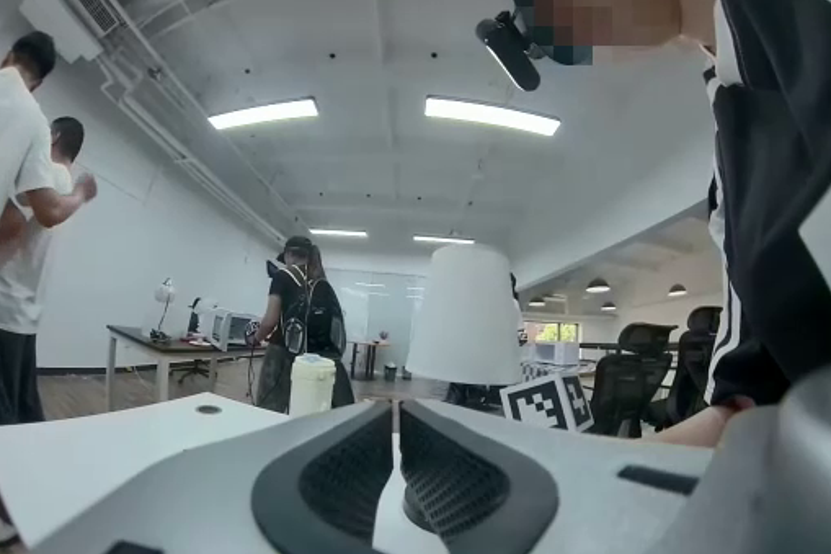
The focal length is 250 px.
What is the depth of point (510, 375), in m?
0.25
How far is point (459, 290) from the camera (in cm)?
28.2
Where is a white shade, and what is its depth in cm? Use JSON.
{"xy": [466, 335], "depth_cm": 26.0}
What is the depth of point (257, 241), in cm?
463.5
